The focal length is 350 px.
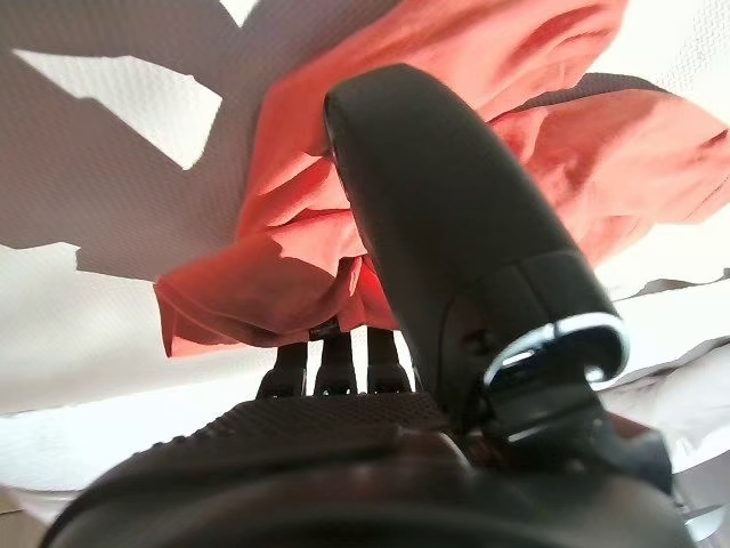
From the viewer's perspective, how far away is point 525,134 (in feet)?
0.407

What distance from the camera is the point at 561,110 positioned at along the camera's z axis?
127 millimetres

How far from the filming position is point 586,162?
0.411ft

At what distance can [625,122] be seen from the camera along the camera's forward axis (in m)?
0.124

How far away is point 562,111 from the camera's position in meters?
0.127

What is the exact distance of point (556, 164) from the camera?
12.7cm

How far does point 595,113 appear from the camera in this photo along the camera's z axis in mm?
125

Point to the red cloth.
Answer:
(308, 274)
